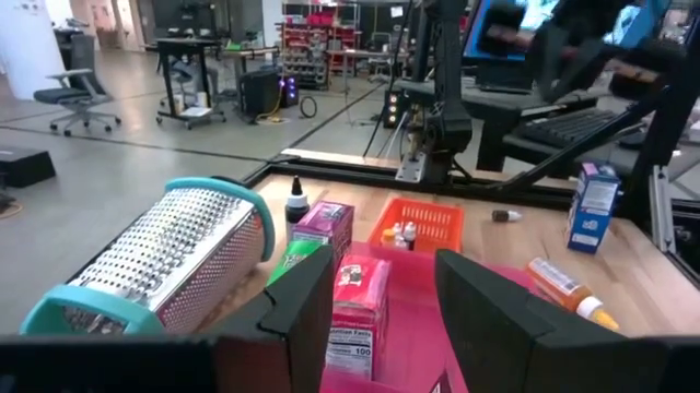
Quick one: in the image, is the box at pixel column 598, row 181 right of the small pink Raisin Bran carton at pixel column 324, row 227 or left of it?
right
Would you say the box at pixel column 598, row 181 is farther from the viewer than the small pink Raisin Bran carton at pixel column 324, row 227, or closer to the viewer?
farther
